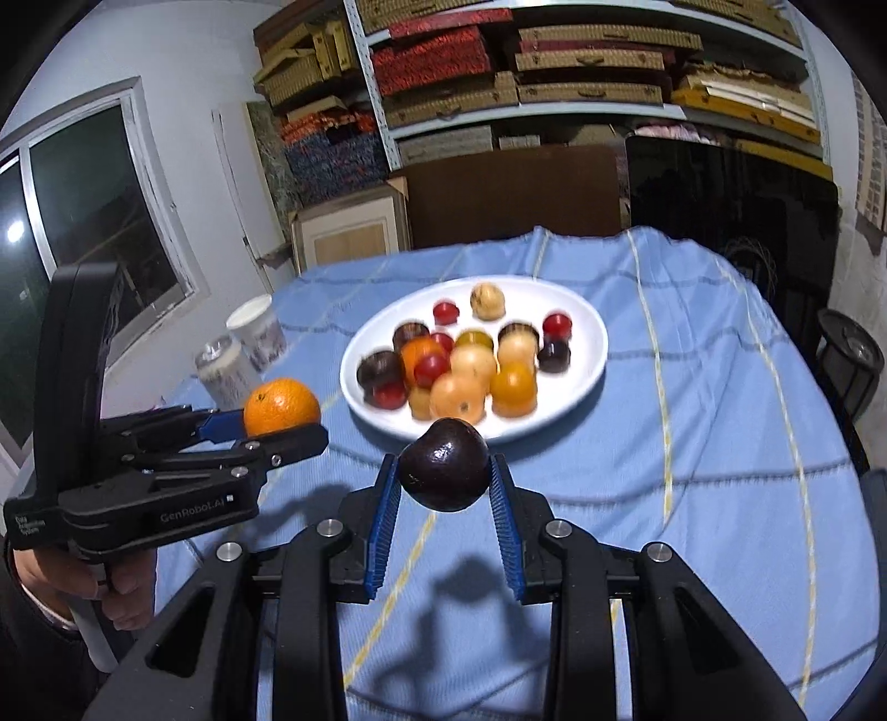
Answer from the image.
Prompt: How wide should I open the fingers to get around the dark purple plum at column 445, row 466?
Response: 31 millimetres, roughly.

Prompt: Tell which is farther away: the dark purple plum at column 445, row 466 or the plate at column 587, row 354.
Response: The plate is further away.

